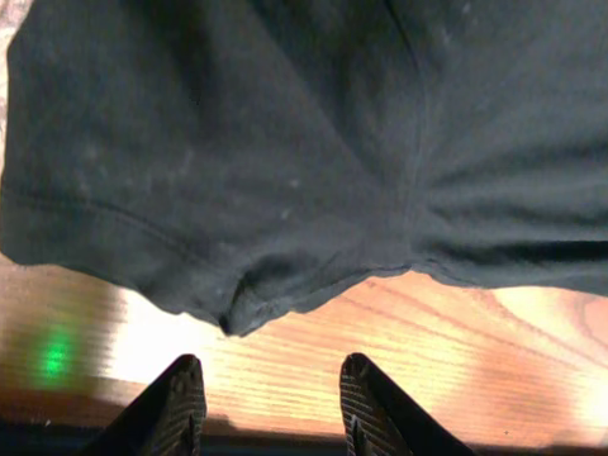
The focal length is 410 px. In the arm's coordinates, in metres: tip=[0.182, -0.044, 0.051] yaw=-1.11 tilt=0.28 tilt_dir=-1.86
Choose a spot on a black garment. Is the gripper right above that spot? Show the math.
Black garment: pixel (271, 151)
Spot straight below the gripper: (233, 213)
Gap right in the image ~ 0.014 m
Gap up in the image ~ 0.023 m
Image right, in the arm's axes = (cos(yaw), sin(yaw)) = (cos(-1.11), sin(-1.11)) = (0.445, -0.896)
Image up, in the arm's axes = (-sin(yaw), cos(yaw)) = (0.896, 0.445)
Move = gap right * image right + gap up * image up = 0.014 * (0.445, -0.896) + 0.023 * (0.896, 0.445) = (0.027, -0.002) m
Goal = tip + move = (0.182, -0.044) + (0.027, -0.002) = (0.209, -0.046) m
Distance to move = sqrt(0.027**2 + (-0.002)**2) = 0.027 m
Lined up (within 0.02 m)? 0.027 >= 0.02, so no
